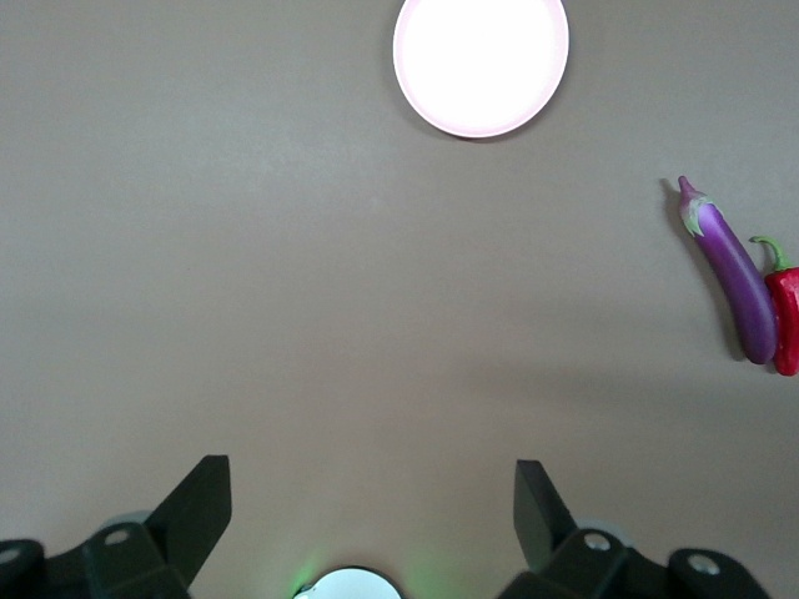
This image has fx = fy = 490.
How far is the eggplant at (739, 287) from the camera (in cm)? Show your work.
True size ≈ 23.1 cm
Endpoints: (693, 187), (772, 356)
Size in the image = √((772 - 693)² + (356 - 187)²) = 187 px
Distance = focal length · true size / size in the image = 490 · 23.1 / 187 = 60.5 cm
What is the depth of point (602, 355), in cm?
62.2
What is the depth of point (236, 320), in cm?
65.1
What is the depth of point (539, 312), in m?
0.62
